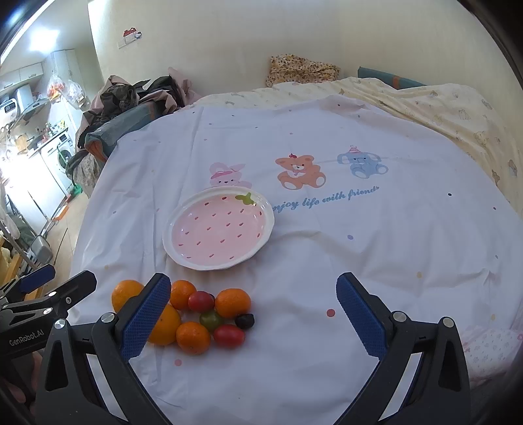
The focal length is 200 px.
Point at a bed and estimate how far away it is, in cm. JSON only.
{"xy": [376, 248], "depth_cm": 26.7}
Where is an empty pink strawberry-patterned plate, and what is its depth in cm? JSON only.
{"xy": [266, 229], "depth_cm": 32.4}
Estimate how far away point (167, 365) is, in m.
0.187
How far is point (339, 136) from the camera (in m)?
0.532
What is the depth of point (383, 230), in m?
0.286
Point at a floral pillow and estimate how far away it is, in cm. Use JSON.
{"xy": [301, 70], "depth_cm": 126.6}
